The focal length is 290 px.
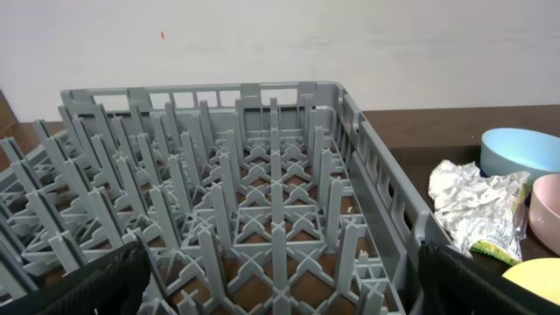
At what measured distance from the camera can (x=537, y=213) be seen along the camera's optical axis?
0.956ft

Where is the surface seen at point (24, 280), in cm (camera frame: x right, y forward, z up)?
(-19.2, 21.0, -9.2)

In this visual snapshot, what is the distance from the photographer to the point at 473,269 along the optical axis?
0.232ft

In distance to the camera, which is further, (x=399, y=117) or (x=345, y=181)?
(x=399, y=117)

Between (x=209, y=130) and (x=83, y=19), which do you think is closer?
(x=209, y=130)

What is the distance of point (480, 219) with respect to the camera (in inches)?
11.96

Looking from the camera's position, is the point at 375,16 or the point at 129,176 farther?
the point at 375,16

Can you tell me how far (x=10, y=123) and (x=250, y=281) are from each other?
650 millimetres

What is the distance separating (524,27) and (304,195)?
0.563 m

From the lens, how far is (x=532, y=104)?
24.46 inches

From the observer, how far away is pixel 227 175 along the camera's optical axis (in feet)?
0.963

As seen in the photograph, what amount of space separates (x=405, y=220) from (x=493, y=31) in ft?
1.754

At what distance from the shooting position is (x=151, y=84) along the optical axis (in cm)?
58.1

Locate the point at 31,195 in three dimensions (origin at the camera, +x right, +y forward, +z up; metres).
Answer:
(-0.219, 0.246, -0.033)

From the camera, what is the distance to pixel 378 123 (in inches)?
21.05

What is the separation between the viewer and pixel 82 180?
310 millimetres

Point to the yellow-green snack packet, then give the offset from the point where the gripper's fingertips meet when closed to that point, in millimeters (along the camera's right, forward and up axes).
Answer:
(490, 252), offset (205, 180, -59)

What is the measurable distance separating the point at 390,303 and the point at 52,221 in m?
0.304
